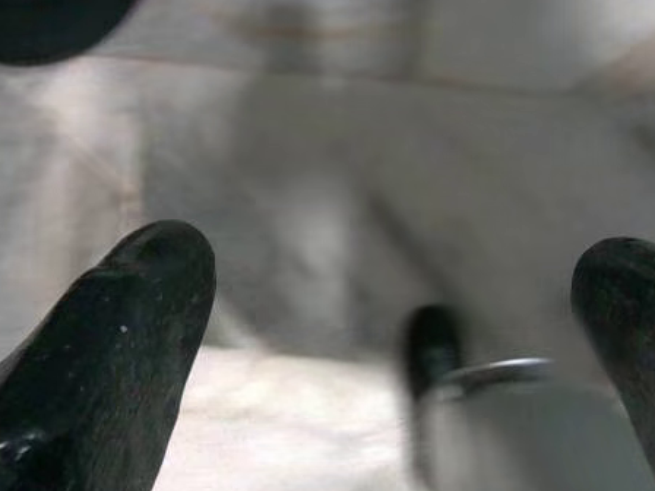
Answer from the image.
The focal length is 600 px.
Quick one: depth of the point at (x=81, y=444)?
6.0 cm.
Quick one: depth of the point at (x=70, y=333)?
6.7 cm.
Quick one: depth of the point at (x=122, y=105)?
66.8 cm.
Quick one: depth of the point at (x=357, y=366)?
64.5 cm.
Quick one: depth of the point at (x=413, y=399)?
63.5 cm.
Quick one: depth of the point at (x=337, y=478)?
64.5 cm.
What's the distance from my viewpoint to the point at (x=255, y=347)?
65.3 cm.
